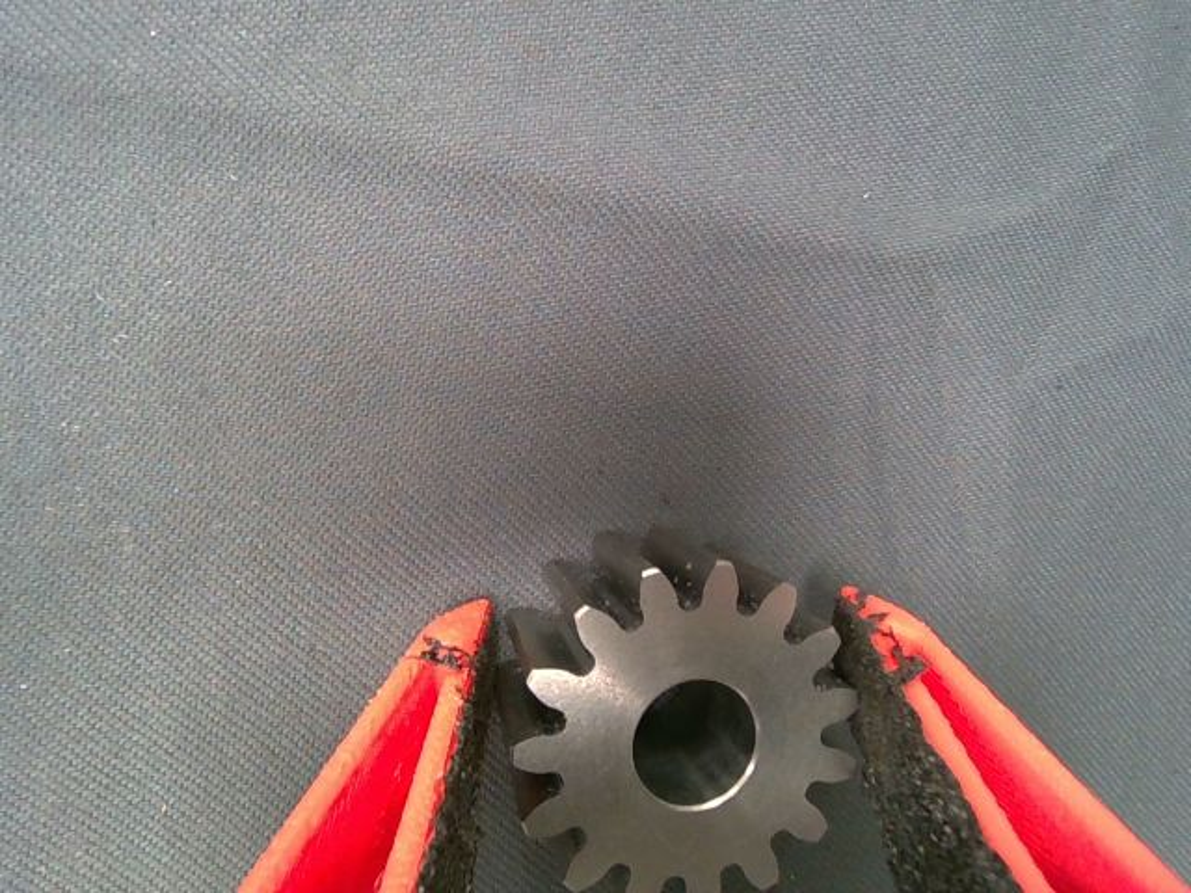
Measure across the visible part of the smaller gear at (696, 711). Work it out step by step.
Physical size: about 4.1 cm
Edges: (503, 711), (851, 711)
Size in pixels = 851 - 503 = 348 px
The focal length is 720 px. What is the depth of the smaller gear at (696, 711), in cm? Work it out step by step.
Distance from the camera = focal length * physical size / size in pixels = 720 * 4.1 / 348 = 8.5 cm
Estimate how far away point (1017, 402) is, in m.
0.116
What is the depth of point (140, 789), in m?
0.089
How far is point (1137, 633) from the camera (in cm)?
12.3
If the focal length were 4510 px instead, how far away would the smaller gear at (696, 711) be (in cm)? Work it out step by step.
Distance from the camera = focal length * physical size / size in pixels = 4510 * 4.1 / 348 = 53.1 cm
